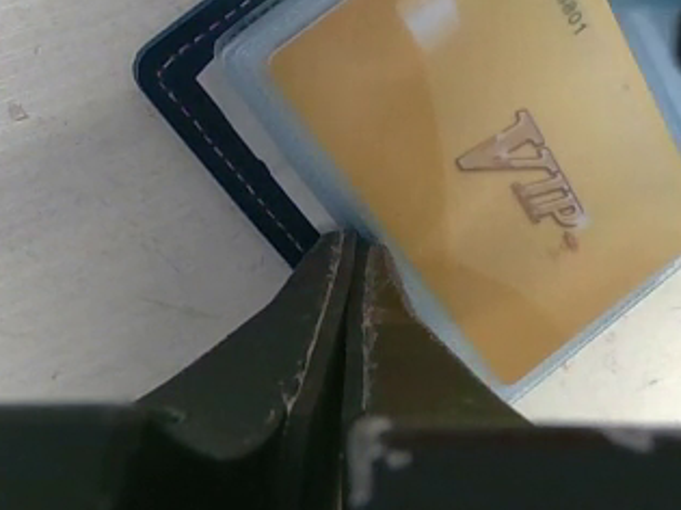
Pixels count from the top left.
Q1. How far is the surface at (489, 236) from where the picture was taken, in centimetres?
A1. The camera is 15.3 centimetres from the surface at (489, 236).

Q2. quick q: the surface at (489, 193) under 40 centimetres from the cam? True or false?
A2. True

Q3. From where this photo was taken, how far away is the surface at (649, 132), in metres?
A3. 0.154 metres, roughly.

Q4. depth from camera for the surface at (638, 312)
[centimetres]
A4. The surface at (638, 312) sits about 19.0 centimetres away.

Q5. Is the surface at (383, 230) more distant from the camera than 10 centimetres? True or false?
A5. True

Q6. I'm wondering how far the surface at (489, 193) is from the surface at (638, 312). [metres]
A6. Looks like 0.063 metres.

